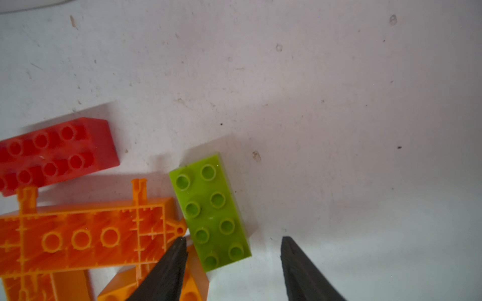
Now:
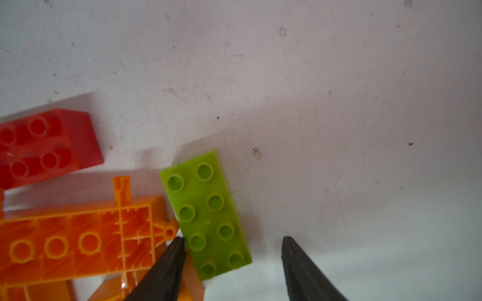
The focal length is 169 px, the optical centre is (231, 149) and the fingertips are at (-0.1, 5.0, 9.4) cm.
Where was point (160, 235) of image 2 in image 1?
[172, 232]
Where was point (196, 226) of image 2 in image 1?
[200, 221]
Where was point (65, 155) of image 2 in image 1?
[89, 157]
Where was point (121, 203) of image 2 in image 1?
[138, 202]
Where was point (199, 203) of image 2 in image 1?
[203, 200]
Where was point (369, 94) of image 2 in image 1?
[360, 102]
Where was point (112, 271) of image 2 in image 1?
[128, 262]
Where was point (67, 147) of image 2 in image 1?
[90, 150]
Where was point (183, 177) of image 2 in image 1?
[190, 177]
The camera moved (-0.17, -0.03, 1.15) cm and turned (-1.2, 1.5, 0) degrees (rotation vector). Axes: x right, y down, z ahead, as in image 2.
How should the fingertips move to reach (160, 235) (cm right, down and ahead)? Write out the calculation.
Same point in image 1: (172, 232)
Lens distortion: small
With the camera's turn undone = (172, 232) rotated by (1.2, -1.5, 0) degrees = (168, 228)
Disparity in x = 168 - 160 = 8 px, too small to triangulate
Depth by eye: about 9.3 cm
Right of the camera: about -3.9 cm
Down from the camera: about 4.4 cm
From the fingertips = (right, down, depth) - fingertips = (-3.9, 4.4, 9.3) - (-0.1, 5.0, 9.4) = (-3.8, -0.6, -0.1) cm
Is that point where the fingertips would close? maybe
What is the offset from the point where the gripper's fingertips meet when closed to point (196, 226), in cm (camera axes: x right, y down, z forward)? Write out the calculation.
Same point in image 1: (200, 221)
Lens distortion: small
With the camera's turn undone = (200, 221) rotated by (1.2, -1.5, 0) degrees = (196, 217)
Disparity in y = 217 - 226 = -9 px, too small to triangulate
Depth by eye: about 9.2 cm
Right of the camera: about -1.9 cm
Down from the camera: about 3.9 cm
From the fingertips = (right, down, depth) - fingertips = (-1.9, 3.9, 9.2) - (-0.1, 5.0, 9.4) = (-1.8, -1.1, -0.2) cm
Is that point where the fingertips would close? maybe
